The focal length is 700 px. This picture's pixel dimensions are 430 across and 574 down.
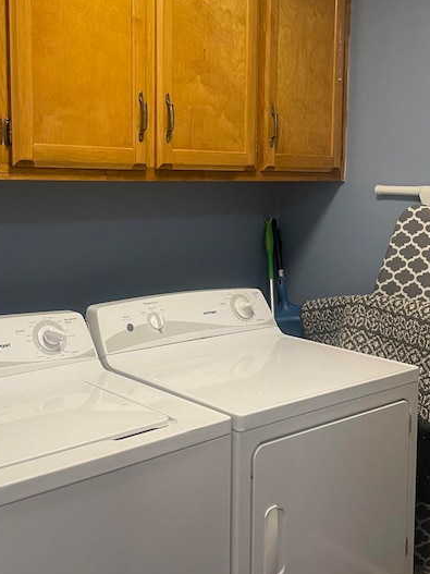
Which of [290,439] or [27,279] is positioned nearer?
[290,439]

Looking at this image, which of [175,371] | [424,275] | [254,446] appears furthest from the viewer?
[424,275]

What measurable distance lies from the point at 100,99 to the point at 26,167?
263 millimetres

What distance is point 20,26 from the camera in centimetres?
153

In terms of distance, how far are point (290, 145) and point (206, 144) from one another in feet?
1.23

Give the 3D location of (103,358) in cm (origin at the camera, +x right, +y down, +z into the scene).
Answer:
(-30, 19, 189)

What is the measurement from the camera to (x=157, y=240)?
2.36m

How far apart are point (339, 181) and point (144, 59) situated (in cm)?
97

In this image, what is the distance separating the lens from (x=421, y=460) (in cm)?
227

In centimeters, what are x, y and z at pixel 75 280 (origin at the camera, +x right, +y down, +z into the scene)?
(-43, -2, 214)

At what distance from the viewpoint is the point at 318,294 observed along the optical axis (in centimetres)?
265

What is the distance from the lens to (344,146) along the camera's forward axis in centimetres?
246

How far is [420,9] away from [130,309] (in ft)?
4.35

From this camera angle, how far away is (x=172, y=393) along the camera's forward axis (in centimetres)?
171

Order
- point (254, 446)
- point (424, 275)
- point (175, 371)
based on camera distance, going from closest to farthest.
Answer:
point (254, 446)
point (175, 371)
point (424, 275)

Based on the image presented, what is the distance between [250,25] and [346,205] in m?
0.76

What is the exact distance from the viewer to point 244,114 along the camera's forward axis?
2.07 metres

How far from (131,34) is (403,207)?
1.10 meters

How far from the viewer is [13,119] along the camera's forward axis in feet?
5.10

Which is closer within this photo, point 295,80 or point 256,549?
point 256,549

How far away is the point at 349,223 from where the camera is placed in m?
2.52

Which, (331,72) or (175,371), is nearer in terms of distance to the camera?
(175,371)

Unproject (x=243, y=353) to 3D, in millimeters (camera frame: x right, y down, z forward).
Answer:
(82, 194, 2088)
